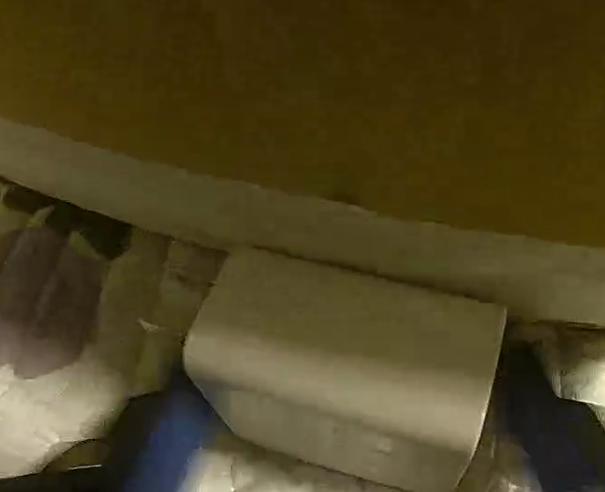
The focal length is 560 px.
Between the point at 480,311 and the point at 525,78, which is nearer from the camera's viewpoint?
the point at 525,78

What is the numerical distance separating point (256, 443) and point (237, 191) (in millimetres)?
59

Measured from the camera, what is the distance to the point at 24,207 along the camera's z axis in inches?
5.95

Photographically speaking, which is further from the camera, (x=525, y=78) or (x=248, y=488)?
(x=248, y=488)

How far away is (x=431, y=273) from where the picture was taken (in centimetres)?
8.8

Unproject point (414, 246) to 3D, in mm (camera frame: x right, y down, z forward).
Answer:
(16, 0, 80)

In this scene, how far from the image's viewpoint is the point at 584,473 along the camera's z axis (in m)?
0.071

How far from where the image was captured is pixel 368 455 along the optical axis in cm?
9.5

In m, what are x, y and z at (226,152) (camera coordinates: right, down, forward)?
(-0.010, -0.012, 0.070)

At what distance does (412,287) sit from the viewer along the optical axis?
0.305ft

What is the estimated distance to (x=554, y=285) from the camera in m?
0.082

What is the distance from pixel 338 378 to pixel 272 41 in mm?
54

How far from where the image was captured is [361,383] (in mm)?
85

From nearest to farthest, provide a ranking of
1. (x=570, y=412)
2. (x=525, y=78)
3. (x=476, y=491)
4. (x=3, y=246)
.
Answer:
(x=525, y=78) < (x=570, y=412) < (x=476, y=491) < (x=3, y=246)

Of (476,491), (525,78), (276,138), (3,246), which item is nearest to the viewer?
(525,78)

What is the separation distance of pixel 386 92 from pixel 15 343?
0.387ft

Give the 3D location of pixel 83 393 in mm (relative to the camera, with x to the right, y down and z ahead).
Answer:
(-51, 35, 121)

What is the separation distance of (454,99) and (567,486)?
6.0cm

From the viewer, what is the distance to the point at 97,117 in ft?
0.235

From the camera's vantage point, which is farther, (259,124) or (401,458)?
(401,458)

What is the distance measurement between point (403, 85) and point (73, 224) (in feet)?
0.405

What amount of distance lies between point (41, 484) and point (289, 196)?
57 mm

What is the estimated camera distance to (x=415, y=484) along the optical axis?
3.90 inches
